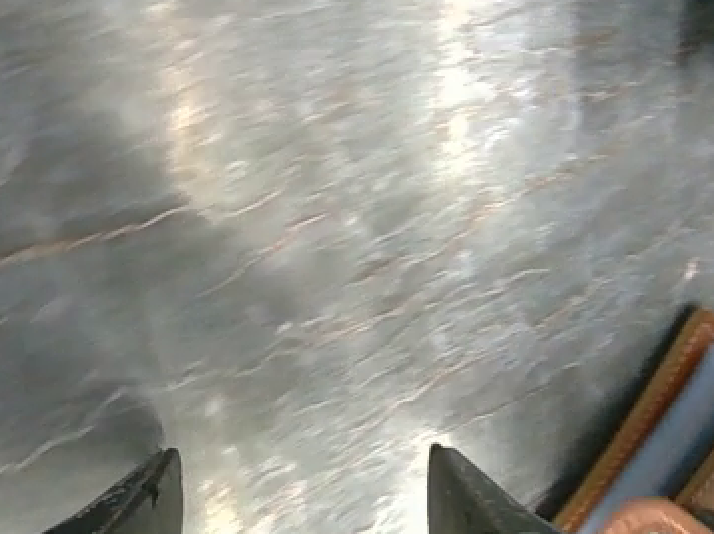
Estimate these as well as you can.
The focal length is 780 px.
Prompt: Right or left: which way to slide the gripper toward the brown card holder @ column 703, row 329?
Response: Right.

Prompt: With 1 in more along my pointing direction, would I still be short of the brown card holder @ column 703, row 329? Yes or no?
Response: Yes.

